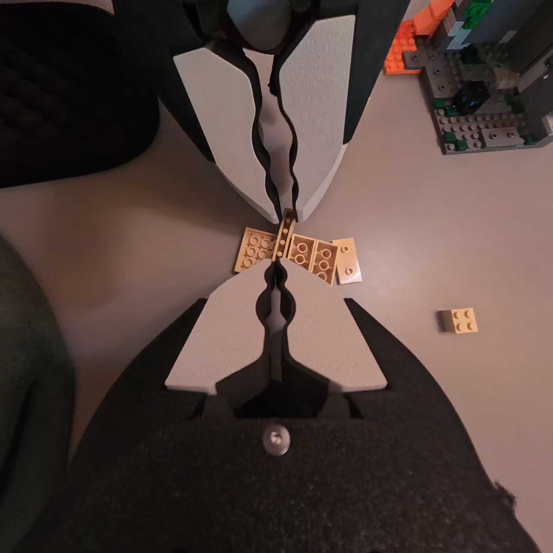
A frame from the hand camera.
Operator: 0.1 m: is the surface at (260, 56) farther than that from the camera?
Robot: Yes
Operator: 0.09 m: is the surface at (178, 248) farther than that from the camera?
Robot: Yes
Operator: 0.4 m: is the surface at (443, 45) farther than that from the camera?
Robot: No
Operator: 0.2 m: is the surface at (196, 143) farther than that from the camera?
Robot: No
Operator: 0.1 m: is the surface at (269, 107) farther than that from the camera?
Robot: Yes
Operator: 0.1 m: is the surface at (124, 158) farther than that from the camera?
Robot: Yes
